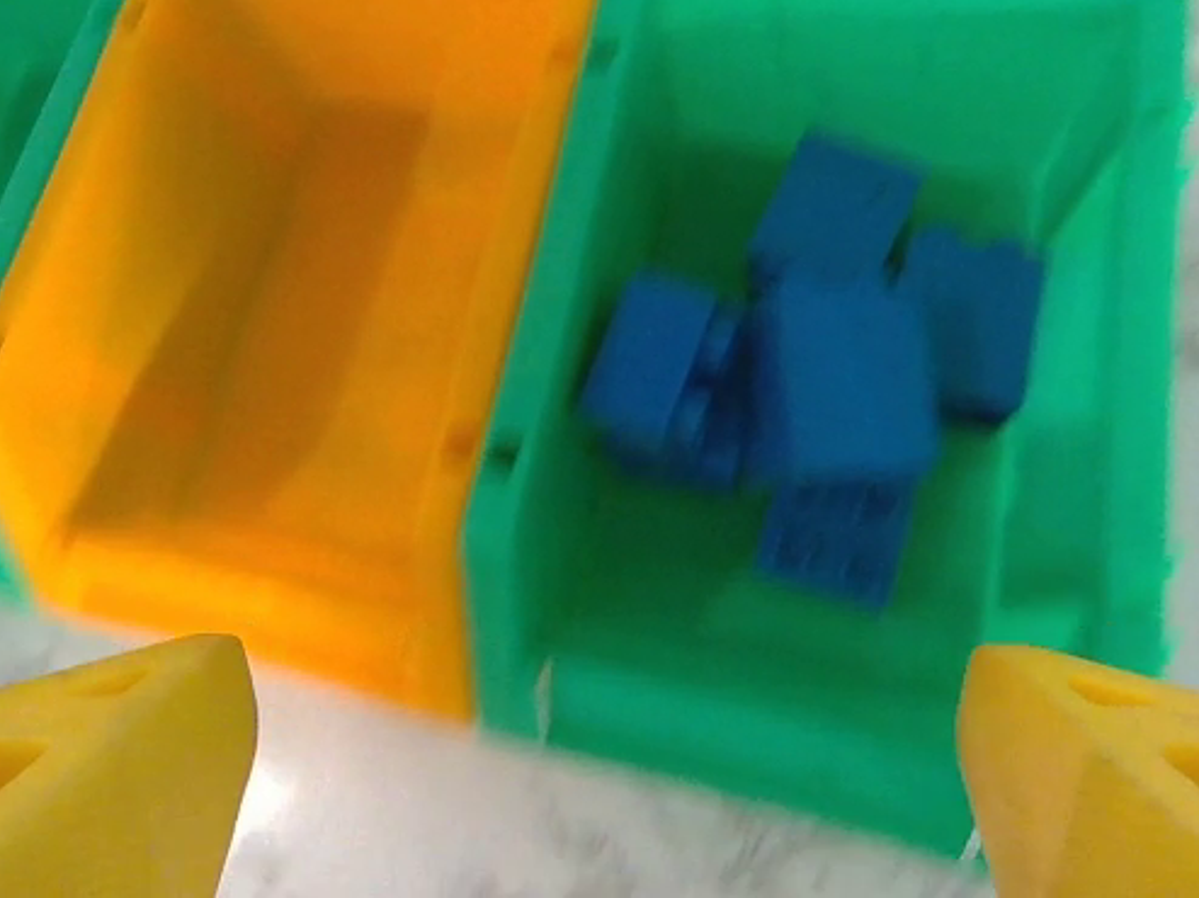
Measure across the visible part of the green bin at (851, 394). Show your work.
Real size ≈ 12.0 cm
Endpoints: (505, 370), (1168, 416)
Apparent size = sqrt((1168 - 505)^2 + (416 - 370)^2) = 665 px
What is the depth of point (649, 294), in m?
0.20
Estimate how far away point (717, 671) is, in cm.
21.3
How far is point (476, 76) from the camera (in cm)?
27.2
